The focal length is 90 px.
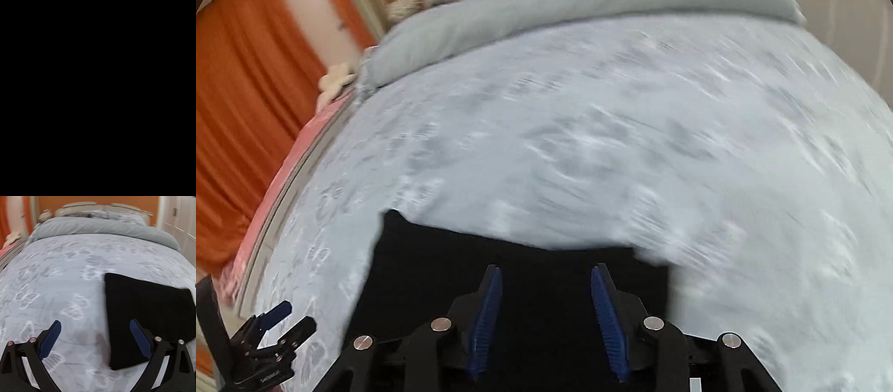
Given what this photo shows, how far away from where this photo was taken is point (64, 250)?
465mm

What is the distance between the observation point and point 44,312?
0.701 ft

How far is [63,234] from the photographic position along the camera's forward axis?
737 mm

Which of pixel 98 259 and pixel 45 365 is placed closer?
pixel 45 365

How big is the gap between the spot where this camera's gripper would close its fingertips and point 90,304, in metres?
0.108

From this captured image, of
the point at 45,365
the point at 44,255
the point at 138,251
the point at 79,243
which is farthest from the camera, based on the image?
the point at 79,243

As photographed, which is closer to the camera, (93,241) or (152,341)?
(152,341)

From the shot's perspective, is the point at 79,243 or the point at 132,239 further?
the point at 132,239

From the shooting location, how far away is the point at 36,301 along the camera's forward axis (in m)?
0.234

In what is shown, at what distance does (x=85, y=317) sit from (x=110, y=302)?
70mm

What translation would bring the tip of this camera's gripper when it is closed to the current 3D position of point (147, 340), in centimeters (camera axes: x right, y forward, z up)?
(5.0, -6.1, -0.7)

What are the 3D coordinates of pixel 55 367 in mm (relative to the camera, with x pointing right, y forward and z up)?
(-86, 129, -150)

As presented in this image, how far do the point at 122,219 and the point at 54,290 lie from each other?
4.112 feet

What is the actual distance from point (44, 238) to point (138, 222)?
1287 millimetres

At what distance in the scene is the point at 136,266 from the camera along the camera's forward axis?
0.364 metres

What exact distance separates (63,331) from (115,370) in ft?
0.468

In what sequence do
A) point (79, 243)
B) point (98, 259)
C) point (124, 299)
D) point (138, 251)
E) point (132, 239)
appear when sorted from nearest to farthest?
1. point (124, 299)
2. point (98, 259)
3. point (138, 251)
4. point (79, 243)
5. point (132, 239)

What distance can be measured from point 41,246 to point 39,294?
54.4 centimetres

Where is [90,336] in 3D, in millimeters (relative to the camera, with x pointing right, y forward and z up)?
(-17, 183, -91)

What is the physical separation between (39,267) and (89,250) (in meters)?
0.267

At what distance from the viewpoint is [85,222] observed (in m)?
0.708

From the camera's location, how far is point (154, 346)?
6.1cm

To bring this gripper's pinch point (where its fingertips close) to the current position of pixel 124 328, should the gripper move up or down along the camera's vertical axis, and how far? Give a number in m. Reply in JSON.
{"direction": "down", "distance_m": 0.039}

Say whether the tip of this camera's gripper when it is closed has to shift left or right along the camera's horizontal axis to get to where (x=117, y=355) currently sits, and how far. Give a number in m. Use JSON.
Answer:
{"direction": "right", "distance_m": 0.043}

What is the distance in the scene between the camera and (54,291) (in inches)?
10.33

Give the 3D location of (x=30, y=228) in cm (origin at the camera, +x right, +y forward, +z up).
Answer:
(-126.6, 106.8, 126.5)

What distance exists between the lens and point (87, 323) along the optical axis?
20.2 cm
